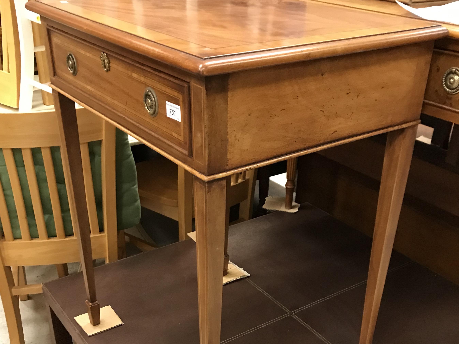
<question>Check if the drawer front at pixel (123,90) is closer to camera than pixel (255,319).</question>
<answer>yes</answer>
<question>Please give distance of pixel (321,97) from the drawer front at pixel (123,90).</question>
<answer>They're about 350 millimetres apart.</answer>
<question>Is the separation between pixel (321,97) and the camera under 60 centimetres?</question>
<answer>no</answer>
